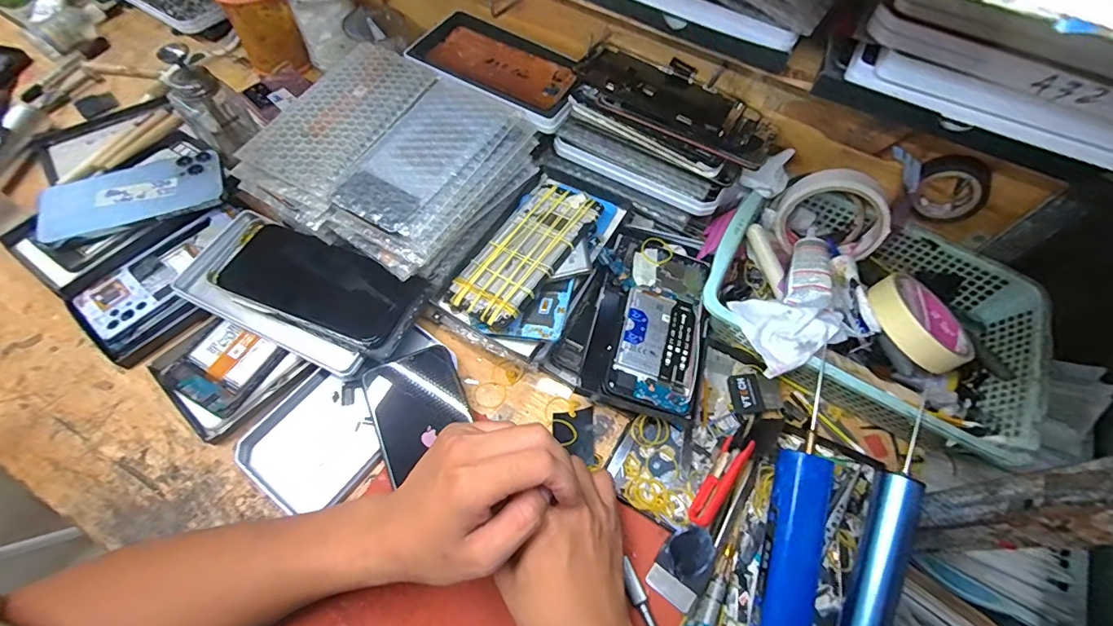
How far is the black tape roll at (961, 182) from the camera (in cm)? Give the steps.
Edge pixels: (912, 194), (990, 194)
True span across the view ≈ 6.6 cm
Apparent span = 990 - 912 = 78 px
Focal length ≈ 470 px
Depth = focal length × true span / apparent span = 470 × 6.6 / 78 = 39.8 cm
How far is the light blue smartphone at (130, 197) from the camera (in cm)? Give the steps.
Edge pixels: (36, 221), (223, 176)
True span across the view ≈ 19.3 cm
Apparent span = √((223 - 36)² + (221 - 176)²) = 192 px
Depth = focal length × true span / apparent span = 470 × 19.3 / 192 = 47.2 cm
